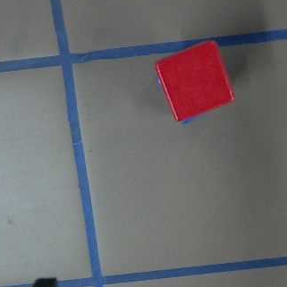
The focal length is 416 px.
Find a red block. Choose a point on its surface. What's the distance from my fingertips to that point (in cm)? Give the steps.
Where the fingertips would meet: at (181, 284), depth ≈ 16.0 cm
Red block: at (194, 81), depth ≈ 31.8 cm
Ahead = object depth − fingertip depth = 31.8 − 16.0 = 15.8 cm
Right of the fingertips ≈ 2.1 cm
Down from the fingertips ≈ -9.8 cm
Total distance = √(ahead² + right² + down²) = √(15.8² + 2.1² + (-9.8)²) = 18.7 cm
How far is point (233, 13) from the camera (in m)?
0.345
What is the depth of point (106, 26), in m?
0.346
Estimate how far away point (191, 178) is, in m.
0.373
